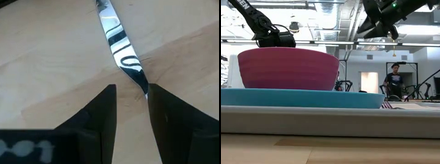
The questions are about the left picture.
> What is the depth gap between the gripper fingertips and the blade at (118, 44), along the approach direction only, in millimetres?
Around 68mm to go.
